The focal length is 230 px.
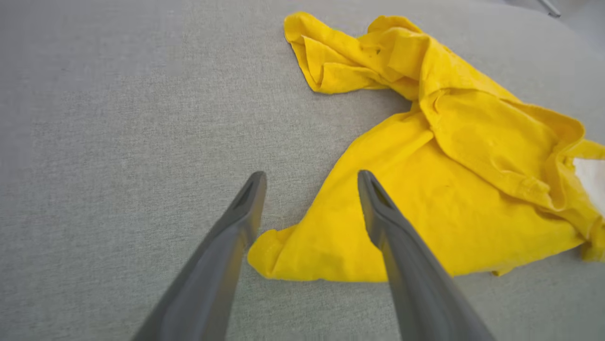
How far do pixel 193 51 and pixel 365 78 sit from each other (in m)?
0.167

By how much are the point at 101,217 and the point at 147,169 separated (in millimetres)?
42

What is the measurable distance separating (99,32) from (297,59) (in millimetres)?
197

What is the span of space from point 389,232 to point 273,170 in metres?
0.118

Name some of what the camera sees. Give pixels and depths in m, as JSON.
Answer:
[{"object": "garment", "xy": [448, 189], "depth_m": 0.179}]

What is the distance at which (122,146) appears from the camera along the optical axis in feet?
0.553

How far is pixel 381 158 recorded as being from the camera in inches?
7.14

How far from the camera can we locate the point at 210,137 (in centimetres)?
18.2

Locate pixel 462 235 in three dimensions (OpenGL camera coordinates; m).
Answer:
(0.116, -0.054, -0.162)

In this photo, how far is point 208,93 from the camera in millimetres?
199

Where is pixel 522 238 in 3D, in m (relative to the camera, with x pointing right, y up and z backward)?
(0.163, -0.059, -0.162)

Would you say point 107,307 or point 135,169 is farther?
point 135,169

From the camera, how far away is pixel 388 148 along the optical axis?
18.8 cm

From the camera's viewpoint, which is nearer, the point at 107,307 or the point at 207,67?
the point at 107,307

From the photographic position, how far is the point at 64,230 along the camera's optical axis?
5.59 inches

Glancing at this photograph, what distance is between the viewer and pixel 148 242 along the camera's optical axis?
0.148m

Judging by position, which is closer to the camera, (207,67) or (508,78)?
(207,67)

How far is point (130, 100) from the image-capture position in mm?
186
